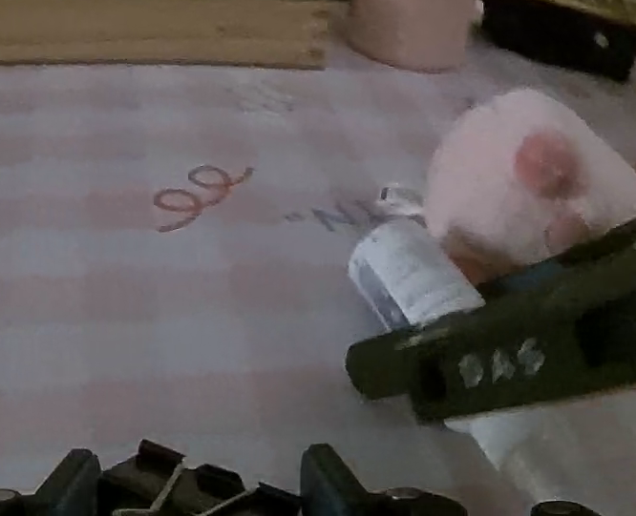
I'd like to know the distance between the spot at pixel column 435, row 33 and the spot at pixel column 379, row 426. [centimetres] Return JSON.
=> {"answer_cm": 29.7}
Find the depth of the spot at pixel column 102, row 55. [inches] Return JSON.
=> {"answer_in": 15.0}
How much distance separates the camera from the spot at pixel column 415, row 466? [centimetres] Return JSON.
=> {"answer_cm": 21.0}
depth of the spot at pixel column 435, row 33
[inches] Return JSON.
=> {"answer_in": 17.2}
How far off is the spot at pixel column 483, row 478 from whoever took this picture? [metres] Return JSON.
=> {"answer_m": 0.211}
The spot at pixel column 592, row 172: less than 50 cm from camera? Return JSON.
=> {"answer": true}
